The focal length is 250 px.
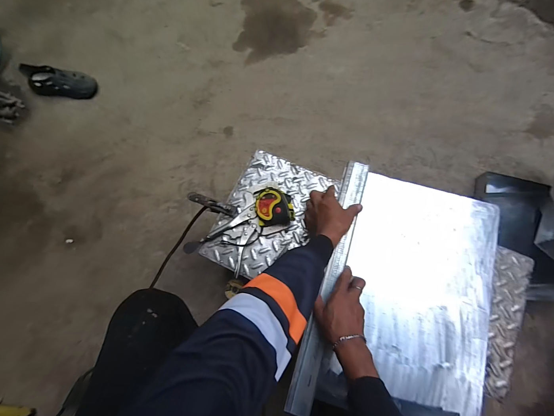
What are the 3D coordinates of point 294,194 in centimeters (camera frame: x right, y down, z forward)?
(4.3, -3.2, 60.4)

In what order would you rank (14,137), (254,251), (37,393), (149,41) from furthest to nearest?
(149,41) > (14,137) > (37,393) > (254,251)

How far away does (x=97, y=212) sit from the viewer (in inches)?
35.79

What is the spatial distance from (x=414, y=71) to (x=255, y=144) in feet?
2.36

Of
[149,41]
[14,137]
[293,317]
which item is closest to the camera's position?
[293,317]

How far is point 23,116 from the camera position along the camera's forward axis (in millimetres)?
1050

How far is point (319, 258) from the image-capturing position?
39.6cm

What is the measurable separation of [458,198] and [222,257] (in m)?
0.56

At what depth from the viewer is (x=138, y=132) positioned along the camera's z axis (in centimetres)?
100.9

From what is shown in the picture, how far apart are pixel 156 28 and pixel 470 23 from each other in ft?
4.78

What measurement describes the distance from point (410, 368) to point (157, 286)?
64.5cm

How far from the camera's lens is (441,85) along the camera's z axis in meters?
1.00

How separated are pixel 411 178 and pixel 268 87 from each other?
0.68 metres

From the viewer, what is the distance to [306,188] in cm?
60.6

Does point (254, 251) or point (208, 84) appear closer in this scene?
point (254, 251)

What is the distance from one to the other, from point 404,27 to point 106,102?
1.34m

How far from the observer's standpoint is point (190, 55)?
1113 mm

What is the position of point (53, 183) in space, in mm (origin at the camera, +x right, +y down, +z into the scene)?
(-840, -93, 926)

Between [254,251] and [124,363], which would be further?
[254,251]

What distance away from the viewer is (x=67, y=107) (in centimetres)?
101.1

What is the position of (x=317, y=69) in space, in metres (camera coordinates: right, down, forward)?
(0.175, -0.604, 1.089)

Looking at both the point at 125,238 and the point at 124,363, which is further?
the point at 125,238

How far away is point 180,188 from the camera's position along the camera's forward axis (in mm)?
942
